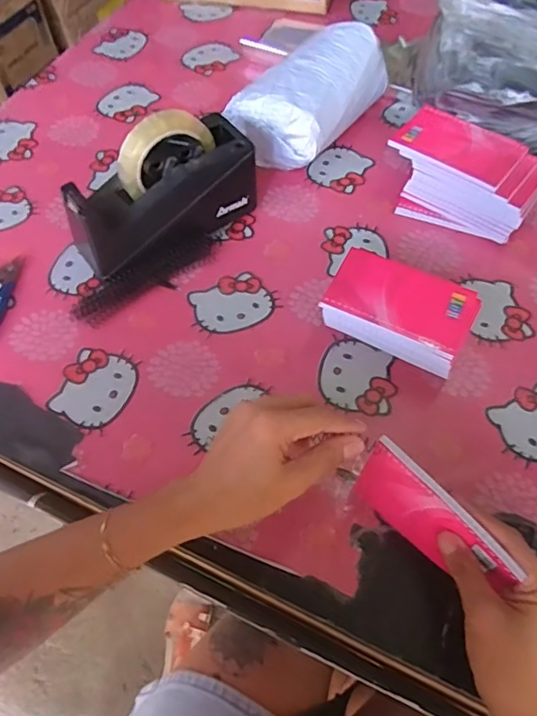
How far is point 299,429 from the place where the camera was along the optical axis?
0.377 m

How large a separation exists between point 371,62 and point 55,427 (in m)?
0.559

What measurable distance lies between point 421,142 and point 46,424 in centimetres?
49.5

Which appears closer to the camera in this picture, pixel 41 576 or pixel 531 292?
pixel 41 576

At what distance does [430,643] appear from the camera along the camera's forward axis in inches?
16.10

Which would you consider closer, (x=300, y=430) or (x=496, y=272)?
(x=300, y=430)

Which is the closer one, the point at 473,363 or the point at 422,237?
the point at 473,363

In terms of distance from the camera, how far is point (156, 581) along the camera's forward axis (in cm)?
126.9

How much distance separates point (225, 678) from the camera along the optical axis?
1.790ft

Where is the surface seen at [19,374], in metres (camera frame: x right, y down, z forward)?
(-0.242, 0.016, 0.524)

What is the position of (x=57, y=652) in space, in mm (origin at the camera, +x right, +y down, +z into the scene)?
(-469, 656, 1204)

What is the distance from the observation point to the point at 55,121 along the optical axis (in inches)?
29.34

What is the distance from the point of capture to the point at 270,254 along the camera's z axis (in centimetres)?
61.4

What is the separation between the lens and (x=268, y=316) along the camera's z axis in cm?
56.5

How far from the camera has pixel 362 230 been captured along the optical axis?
63.2 cm

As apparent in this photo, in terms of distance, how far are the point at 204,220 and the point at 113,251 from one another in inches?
4.31

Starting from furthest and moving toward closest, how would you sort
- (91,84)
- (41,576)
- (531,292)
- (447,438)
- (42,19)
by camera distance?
(42,19) → (91,84) → (531,292) → (447,438) → (41,576)

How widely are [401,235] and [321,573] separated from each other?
386 millimetres

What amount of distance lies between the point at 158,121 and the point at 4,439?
0.334 meters

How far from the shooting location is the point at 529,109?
604 millimetres

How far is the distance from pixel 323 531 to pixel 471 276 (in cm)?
32.8

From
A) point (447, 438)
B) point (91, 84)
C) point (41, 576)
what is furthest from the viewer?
point (91, 84)

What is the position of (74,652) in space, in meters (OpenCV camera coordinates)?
(-0.432, 0.656, 1.206)
